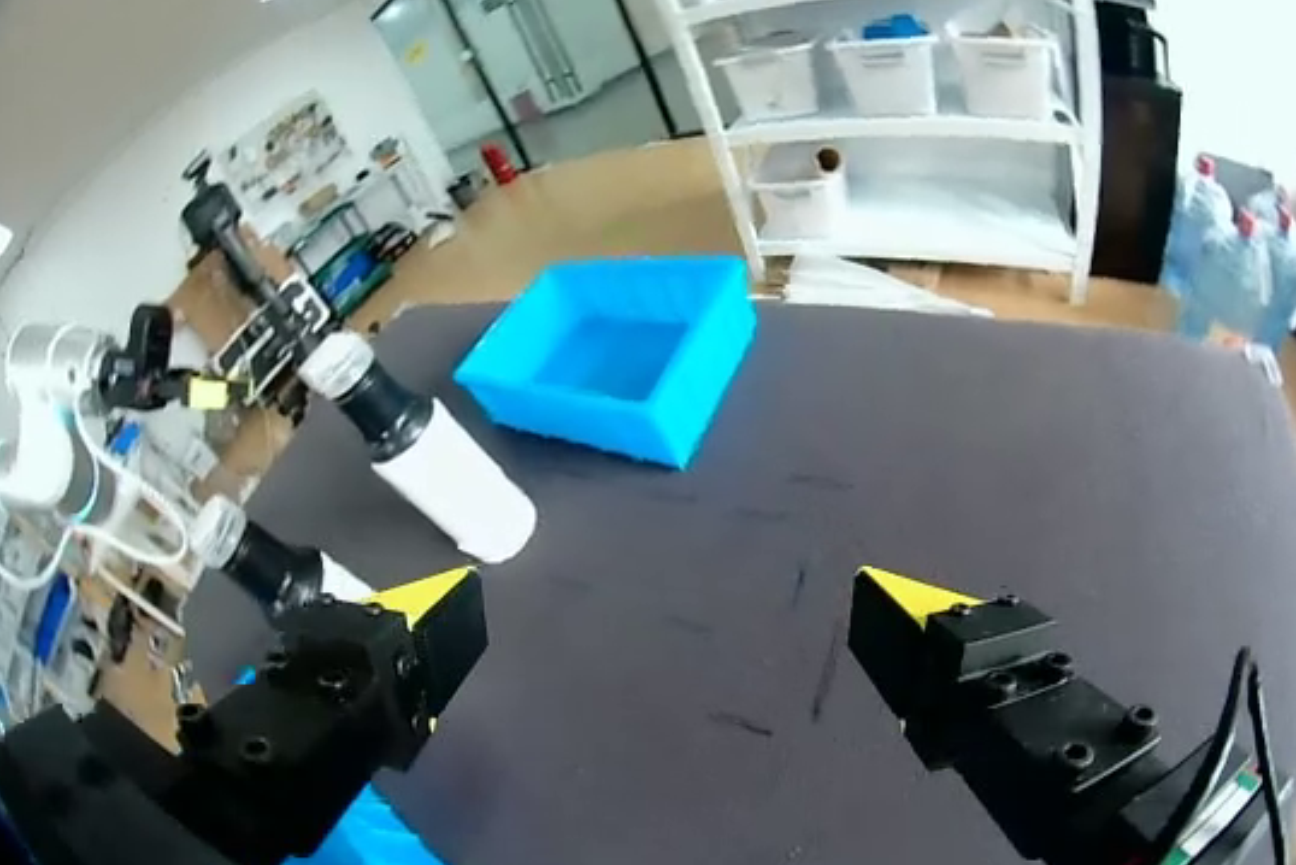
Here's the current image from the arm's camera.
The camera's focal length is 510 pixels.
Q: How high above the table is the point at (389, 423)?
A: 14.6 centimeters
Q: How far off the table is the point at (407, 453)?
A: 12.8 centimeters
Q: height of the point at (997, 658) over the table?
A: 20.2 centimeters
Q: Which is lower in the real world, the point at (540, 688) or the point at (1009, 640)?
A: The point at (540, 688)
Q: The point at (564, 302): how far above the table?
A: 3.7 centimeters
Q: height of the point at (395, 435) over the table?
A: 13.9 centimeters
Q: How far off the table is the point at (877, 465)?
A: 0.0 centimeters
